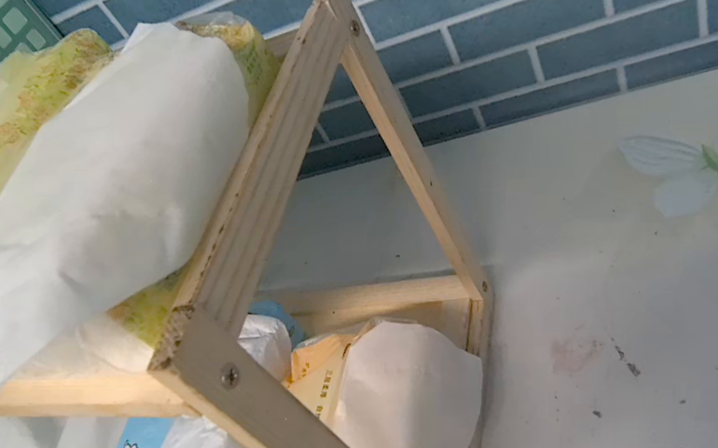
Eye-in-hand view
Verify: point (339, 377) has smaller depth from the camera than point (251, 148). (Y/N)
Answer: N.
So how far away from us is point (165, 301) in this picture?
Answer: Roughly 17.0 centimeters.
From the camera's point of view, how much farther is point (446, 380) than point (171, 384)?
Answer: Roughly 16.8 centimeters.
